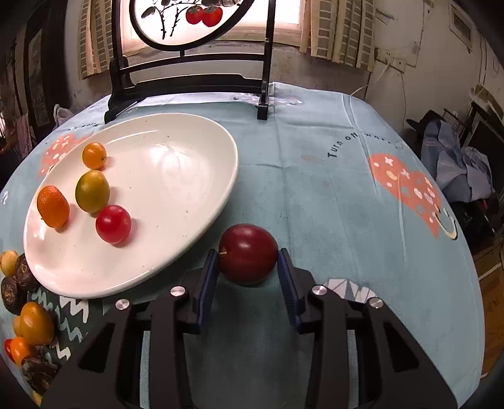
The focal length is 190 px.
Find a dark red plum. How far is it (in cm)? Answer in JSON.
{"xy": [248, 253], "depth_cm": 10.9}
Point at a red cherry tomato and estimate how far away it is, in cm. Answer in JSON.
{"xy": [113, 224], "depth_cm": 11.5}
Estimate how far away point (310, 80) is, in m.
0.78
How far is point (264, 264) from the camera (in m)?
0.11
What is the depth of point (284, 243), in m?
0.14
